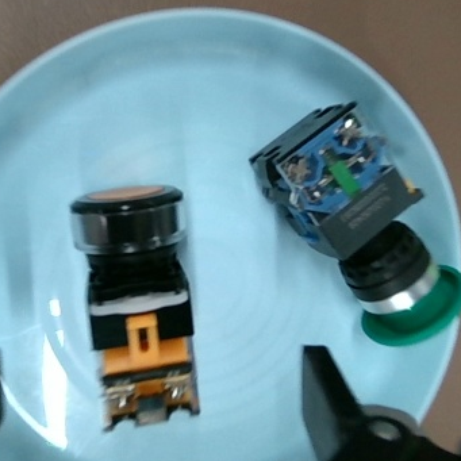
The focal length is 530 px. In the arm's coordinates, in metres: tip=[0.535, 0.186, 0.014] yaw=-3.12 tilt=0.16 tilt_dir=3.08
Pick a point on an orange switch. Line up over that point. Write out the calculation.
Orange switch: at (135, 298)
Where the gripper would land: (153, 359)
Gap right in the image ~ -0.005 m
Gap up in the image ~ 0.024 m
Image right, in the arm's axes = (cos(yaw), sin(yaw)) = (cos(-3.12), sin(-3.12)) = (-1.000, -0.022)
Image up, in the arm's axes = (-sin(yaw), cos(yaw)) = (0.022, -1.000)
Move = gap right * image right + gap up * image up = -0.005 * (-1.000, -0.022) + 0.024 * (0.022, -1.000) = (0.006, -0.024) m
Target = tip + move = (0.535, 0.186) + (0.006, -0.024) = (0.541, 0.162) m
Distance to move = sqrt(0.006**2 + (-0.024)**2) = 0.025 m
Lined up already (within 0.02 m)? 0.025 >= 0.02, so no
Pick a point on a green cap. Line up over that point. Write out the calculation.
Green cap: at (425, 315)
Where the gripper would land: (153, 359)
Gap right in the image ~ 0.091 m
Gap up in the image ~ 0.007 m
Image right, in the arm's axes = (cos(yaw), sin(yaw)) = (cos(-3.12), sin(-3.12)) = (-1.000, -0.022)
Image up, in the arm's axes = (-sin(yaw), cos(yaw)) = (0.022, -1.000)
Move = gap right * image right + gap up * image up = 0.091 * (-1.000, -0.022) + 0.007 * (0.022, -1.000) = (-0.091, -0.009) m
Target = tip + move = (0.535, 0.186) + (-0.091, -0.009) = (0.444, 0.177) m
Distance to move = sqrt((-0.091)**2 + (-0.009)**2) = 0.091 m
Lined up already (within 0.02 m)? 0.091 >= 0.02, so no
